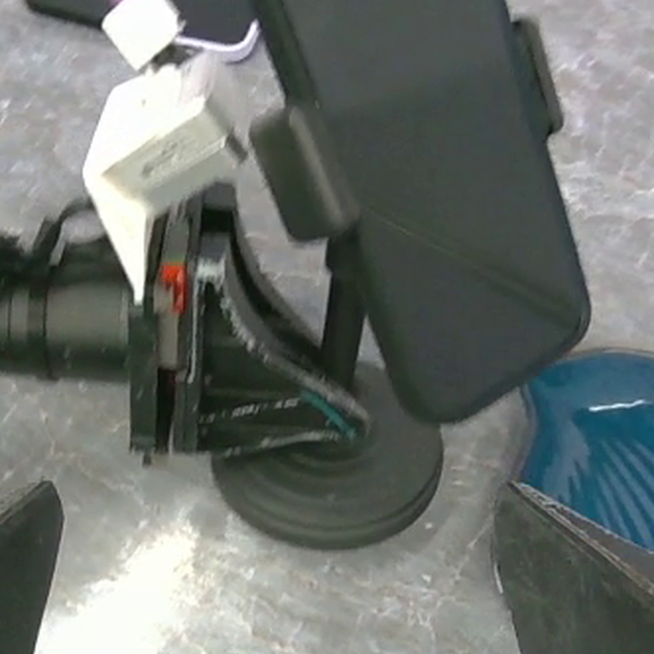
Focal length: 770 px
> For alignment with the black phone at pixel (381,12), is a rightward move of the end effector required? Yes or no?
Yes.
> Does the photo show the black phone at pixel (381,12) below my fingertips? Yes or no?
No.
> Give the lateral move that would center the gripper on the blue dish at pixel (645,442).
Right 18.3 cm.
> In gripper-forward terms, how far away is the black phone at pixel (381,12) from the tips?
11.7 cm.
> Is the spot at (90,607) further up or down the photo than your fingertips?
Down.
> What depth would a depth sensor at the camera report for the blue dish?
38.2 cm.
